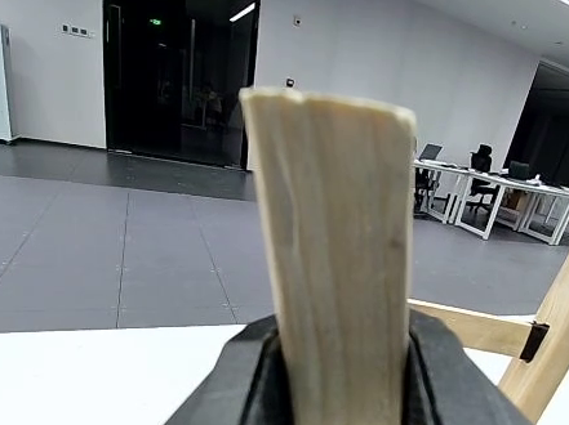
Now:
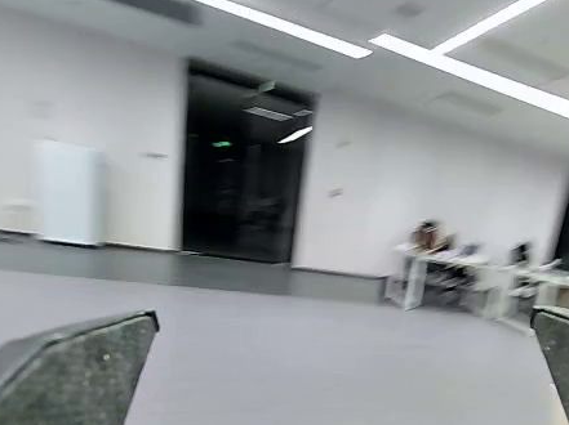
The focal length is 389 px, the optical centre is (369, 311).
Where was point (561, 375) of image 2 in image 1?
on the gripper
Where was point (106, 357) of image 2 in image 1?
moved
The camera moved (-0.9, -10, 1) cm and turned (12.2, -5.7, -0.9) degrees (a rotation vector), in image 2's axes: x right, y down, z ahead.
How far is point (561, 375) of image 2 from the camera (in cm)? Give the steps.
In image 1: it moves with the camera, so can't triangulate
Estimated depth ≈ 9.4 cm
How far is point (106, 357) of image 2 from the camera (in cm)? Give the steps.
In image 1: it moved, so can't triangulate
Estimated depth ≈ 8.5 cm
